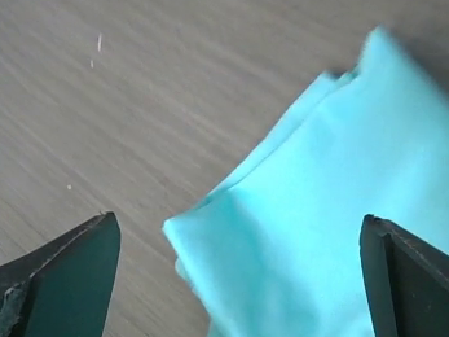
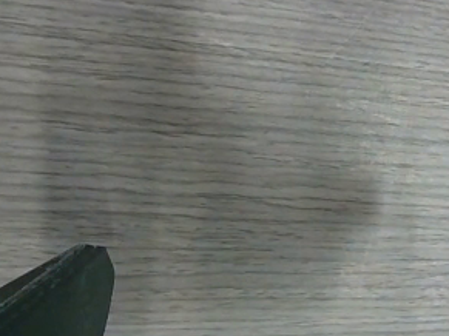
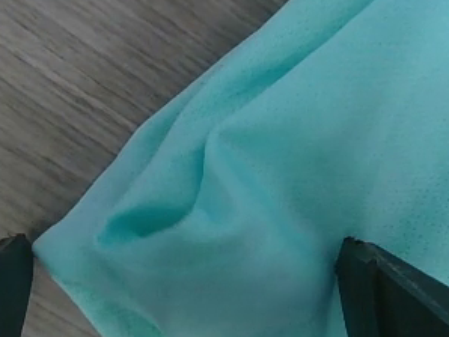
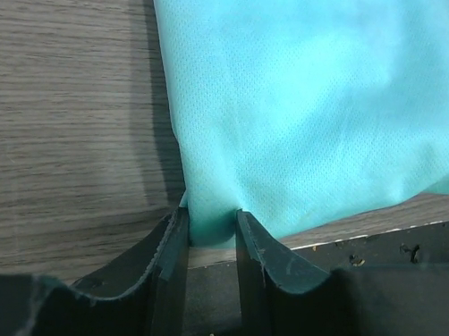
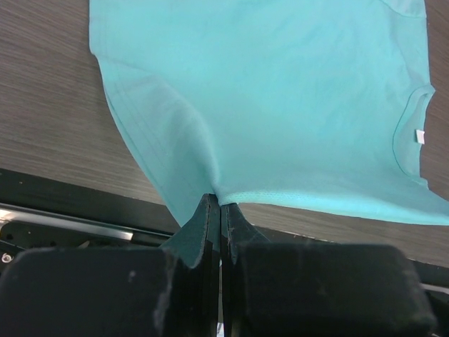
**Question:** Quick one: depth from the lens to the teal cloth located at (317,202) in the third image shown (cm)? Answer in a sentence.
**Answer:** The depth at the teal cloth located at (317,202) in the third image shown is 14.5 cm.

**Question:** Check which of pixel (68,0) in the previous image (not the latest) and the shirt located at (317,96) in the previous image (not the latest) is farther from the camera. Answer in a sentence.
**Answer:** Of pixel (68,0) in the previous image (not the latest) and the shirt located at (317,96) in the previous image (not the latest), the camera is farther from the shirt located at (317,96) in the previous image (not the latest).

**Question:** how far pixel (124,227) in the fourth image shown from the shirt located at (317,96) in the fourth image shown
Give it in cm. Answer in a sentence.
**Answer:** A string stretched from pixel (124,227) in the fourth image shown to the shirt located at (317,96) in the fourth image shown would measure 10.5 cm.

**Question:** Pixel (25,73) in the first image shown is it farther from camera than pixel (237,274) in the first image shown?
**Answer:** Yes

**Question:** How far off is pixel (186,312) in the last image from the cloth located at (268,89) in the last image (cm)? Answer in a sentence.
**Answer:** As the crow flies, the cloth located at (268,89) in the last image to pixel (186,312) in the last image is 36.7 cm.

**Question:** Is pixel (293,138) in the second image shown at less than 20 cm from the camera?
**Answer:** Yes

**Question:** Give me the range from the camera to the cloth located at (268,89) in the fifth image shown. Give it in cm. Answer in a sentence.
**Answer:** The depth at the cloth located at (268,89) in the fifth image shown is 38.4 cm.

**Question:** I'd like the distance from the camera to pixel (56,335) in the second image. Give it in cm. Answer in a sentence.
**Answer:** The distance between the lens and pixel (56,335) in the second image is 11.9 cm.

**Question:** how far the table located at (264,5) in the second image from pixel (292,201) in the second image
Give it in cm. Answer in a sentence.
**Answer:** The vector from the table located at (264,5) in the second image to pixel (292,201) in the second image has a length of 5.3 cm.

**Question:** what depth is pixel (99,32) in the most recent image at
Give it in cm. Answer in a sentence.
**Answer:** The distance between the camera and pixel (99,32) in the most recent image comes out to 30.8 cm.

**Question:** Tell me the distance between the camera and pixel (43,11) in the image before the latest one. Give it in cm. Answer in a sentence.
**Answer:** Pixel (43,11) in the image before the latest one lies at roughly 13.7 cm from the camera.

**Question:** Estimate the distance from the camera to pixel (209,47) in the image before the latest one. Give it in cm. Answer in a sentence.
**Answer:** In camera coordinates, pixel (209,47) in the image before the latest one has a depth of 14.7 cm.

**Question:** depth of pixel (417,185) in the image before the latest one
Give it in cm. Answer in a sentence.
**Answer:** Pixel (417,185) in the image before the latest one appears at a camera distance of 17.9 cm.

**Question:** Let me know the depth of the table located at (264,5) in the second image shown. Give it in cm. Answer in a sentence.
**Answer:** The table located at (264,5) in the second image shown sits 15.5 cm from the camera.

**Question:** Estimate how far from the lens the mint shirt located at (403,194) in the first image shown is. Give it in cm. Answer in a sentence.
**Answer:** From the lens, the mint shirt located at (403,194) in the first image shown is about 25.6 cm away.

